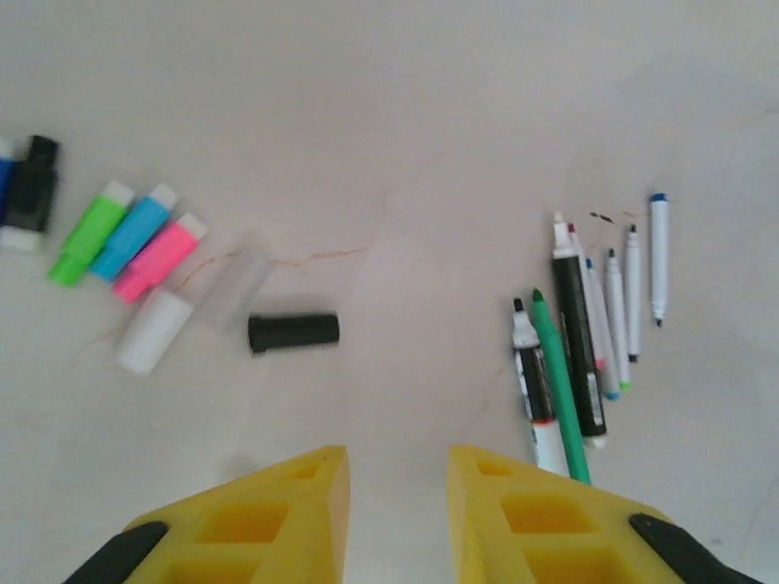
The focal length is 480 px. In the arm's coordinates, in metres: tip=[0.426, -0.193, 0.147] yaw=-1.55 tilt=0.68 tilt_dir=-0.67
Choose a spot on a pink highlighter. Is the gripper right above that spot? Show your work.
Pink highlighter: at (177, 240)
Where the gripper would land: (261, 389)
Offset right in the image ≈ -0.036 m
Offset up in the image ≈ 0.061 m
Image right, in the arm's axes = (cos(yaw), sin(yaw)) = (cos(-1.55), sin(-1.55)) = (0.021, -1.000)
Image up, in the arm's axes = (-sin(yaw), cos(yaw)) = (1.000, 0.021)
Move = offset right * image right + offset up * image up = -0.036 * (0.021, -1.000) + 0.061 * (1.000, 0.021) = (0.060, 0.037) m
New position = tip + move = (0.426, -0.193) + (0.060, 0.037) = (0.486, -0.156) m
Length of the move = sqrt(0.060^2 + 0.037^2) = 0.070 m
Lined up (within 0.02 m)? 0.070 >= 0.02, so no
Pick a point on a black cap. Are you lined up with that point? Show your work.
Black cap: at (301, 329)
Where the gripper would land: (261, 389)
Offset right in the image ≈ 0.014 m
Offset up in the image ≈ 0.026 m
Image right, in the arm's axes = (cos(yaw), sin(yaw)) = (cos(-1.55), sin(-1.55)) = (0.021, -1.000)
Image up, in the arm's axes = (-sin(yaw), cos(yaw)) = (1.000, 0.021)
Move = offset right * image right + offset up * image up = 0.014 * (0.021, -1.000) + 0.026 * (1.000, 0.021) = (0.026, -0.013) m
New position = tip + move = (0.426, -0.193) + (0.026, -0.013) = (0.452, -0.206) m
Length of the move = sqrt(0.026^2 + (-0.013)^2) = 0.029 m
Lined up (within 0.02 m)? 0.029 >= 0.02, so no
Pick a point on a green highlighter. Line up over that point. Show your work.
Green highlighter: at (85, 242)
Where the gripper would land: (261, 389)
Offset right in the image ≈ -0.066 m
Offset up in the image ≈ 0.058 m
Image right, in the arm's axes = (cos(yaw), sin(yaw)) = (cos(-1.55), sin(-1.55)) = (0.021, -1.000)
Image up, in the arm's axes = (-sin(yaw), cos(yaw)) = (1.000, 0.021)
Move = offset right * image right + offset up * image up = -0.066 * (0.021, -1.000) + 0.058 * (1.000, 0.021) = (0.057, 0.067) m
New position = tip + move = (0.426, -0.193) + (0.057, 0.067) = (0.483, -0.126) m
Length of the move = sqrt(0.057^2 + 0.067^2) = 0.088 m
Already lined up (within 0.02 m)? 0.088 >= 0.02, so no
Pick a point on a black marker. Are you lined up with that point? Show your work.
Black marker: at (575, 323)
Where the gripper would land: (261, 389)
Offset right in the image ≈ 0.174 m
Offset up in the image ≈ 0.026 m
Image right, in the arm's axes = (cos(yaw), sin(yaw)) = (cos(-1.55), sin(-1.55)) = (0.021, -1.000)
Image up, in the arm's axes = (-sin(yaw), cos(yaw)) = (1.000, 0.021)
Move = offset right * image right + offset up * image up = 0.174 * (0.021, -1.000) + 0.026 * (1.000, 0.021) = (0.030, -0.173) m
New position = tip + move = (0.426, -0.193) + (0.030, -0.173) = (0.456, -0.366) m
Length of the move = sqrt(0.030^2 + (-0.173)^2) = 0.176 m
Lined up (within 0.02 m)? 0.176 >= 0.02, so no
